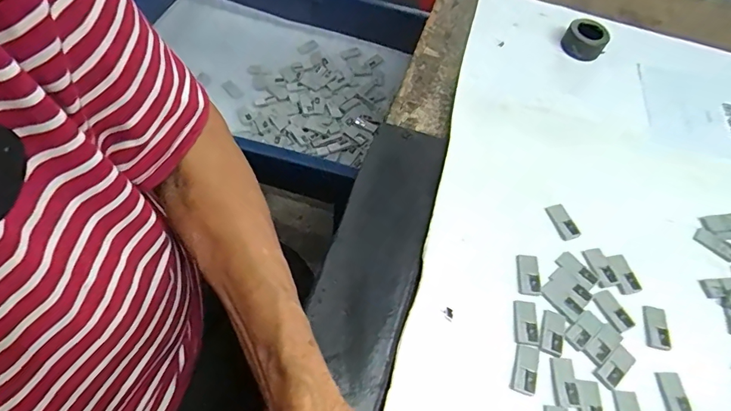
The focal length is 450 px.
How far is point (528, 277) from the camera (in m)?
0.30
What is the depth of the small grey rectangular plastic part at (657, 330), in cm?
29.3
